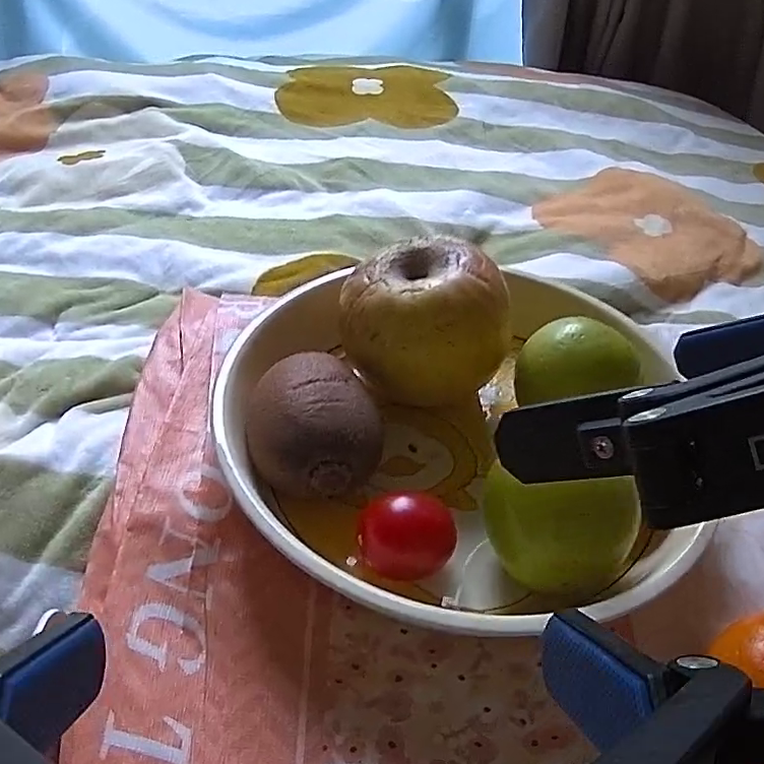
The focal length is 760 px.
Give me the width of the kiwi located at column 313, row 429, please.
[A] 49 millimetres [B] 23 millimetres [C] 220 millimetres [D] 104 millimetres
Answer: A
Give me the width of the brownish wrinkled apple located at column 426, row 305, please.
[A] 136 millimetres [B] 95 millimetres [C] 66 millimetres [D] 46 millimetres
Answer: C
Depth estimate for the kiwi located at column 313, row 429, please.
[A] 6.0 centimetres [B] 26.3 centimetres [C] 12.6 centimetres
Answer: B
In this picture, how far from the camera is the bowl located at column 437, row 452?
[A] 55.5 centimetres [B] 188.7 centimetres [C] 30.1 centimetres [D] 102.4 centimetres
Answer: C
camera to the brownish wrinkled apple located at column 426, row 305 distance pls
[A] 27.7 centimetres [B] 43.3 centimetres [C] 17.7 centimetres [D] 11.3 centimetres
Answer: A
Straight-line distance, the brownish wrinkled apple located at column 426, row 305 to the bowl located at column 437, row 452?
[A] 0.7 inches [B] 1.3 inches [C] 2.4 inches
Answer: C
